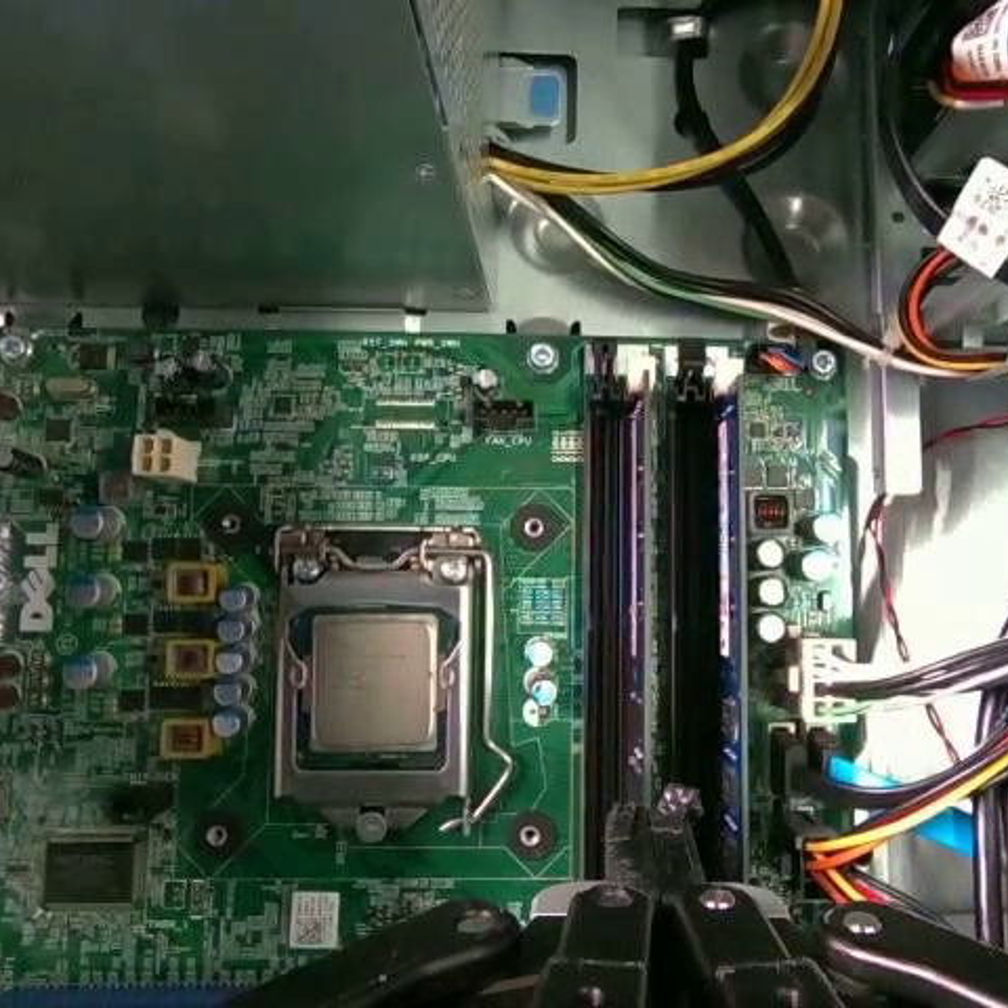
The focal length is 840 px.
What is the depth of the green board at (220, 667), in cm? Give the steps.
Physical size ≈ 13.5 cm
Opposite edges: (26, 667), (578, 667)
Size in pixels = 578 − 26 = 552 px
Distance = focal length × physical size / size in pixels = 840 × 13.5 / 552 = 20.5 cm
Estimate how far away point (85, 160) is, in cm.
14.4
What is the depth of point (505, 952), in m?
0.093
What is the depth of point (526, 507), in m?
0.209
